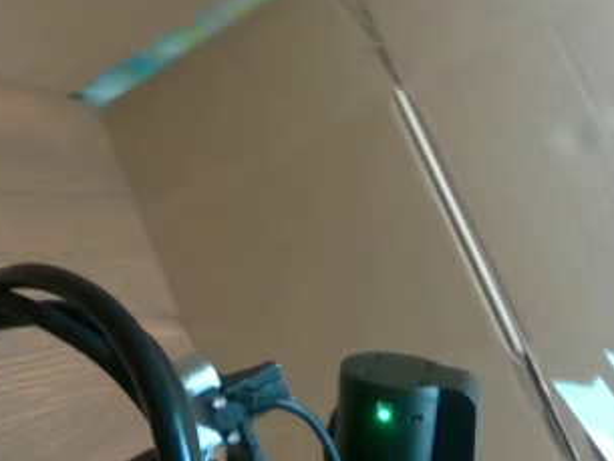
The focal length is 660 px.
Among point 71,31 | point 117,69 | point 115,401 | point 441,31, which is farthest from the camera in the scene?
point 117,69

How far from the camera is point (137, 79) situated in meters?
1.028

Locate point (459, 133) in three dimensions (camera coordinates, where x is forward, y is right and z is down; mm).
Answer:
(895, 192, -124)

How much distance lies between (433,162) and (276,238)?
241 mm

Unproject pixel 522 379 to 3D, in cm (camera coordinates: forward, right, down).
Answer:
(87.7, 26.8, 19.0)

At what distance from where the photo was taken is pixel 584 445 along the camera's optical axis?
858mm

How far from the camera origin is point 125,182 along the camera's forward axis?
1039 mm

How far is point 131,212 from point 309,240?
288mm

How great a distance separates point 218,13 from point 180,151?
0.213 m

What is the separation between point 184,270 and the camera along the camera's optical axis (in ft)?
3.327

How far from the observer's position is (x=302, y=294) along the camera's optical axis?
3.139 feet

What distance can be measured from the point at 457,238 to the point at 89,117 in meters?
0.589

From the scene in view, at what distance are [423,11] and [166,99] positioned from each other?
0.396 m

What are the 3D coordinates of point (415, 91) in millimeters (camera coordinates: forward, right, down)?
(910, 138, -183)

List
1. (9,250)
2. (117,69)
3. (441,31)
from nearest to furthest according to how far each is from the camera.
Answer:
(9,250) → (441,31) → (117,69)

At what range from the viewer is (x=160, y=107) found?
3.355 feet

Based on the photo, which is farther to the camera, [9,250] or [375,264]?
[375,264]

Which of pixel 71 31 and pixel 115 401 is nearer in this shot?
pixel 115 401

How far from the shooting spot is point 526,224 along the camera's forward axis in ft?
2.868

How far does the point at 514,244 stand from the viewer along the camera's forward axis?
87.8cm

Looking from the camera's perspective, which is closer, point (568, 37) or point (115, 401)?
point (115, 401)

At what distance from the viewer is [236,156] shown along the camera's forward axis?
985 mm

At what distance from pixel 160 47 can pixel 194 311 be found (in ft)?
1.344
